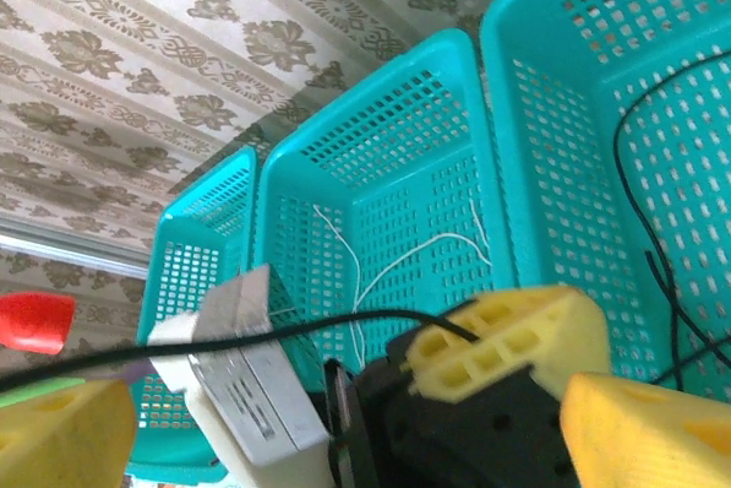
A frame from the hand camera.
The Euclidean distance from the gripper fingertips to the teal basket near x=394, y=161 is 40.8 centimetres.
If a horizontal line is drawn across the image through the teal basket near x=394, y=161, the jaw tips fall below it.
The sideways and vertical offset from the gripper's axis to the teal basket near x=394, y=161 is 5.5 centimetres to the right and 8.4 centimetres down.
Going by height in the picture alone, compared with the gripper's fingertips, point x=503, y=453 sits lower.
